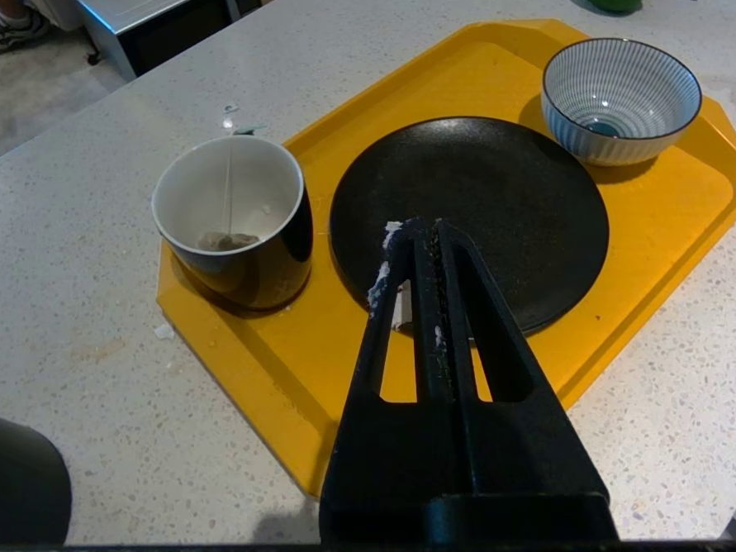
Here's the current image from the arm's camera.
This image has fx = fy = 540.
**Question:** Could the gripper sweep through the whole right half of the photo and hit the yellow tray at pixel column 684, row 196?
**Answer:** yes

**Question:** Between saying the yellow tray at pixel column 684, row 196 is on the photo's right and saying it is on the photo's left, which is the mistake, the first or the second?
**Answer:** the second

**Question:** Would shoving the striped bowl at pixel column 619, row 99 rightward bring it closer to the middle of the picture?
**Answer:** no

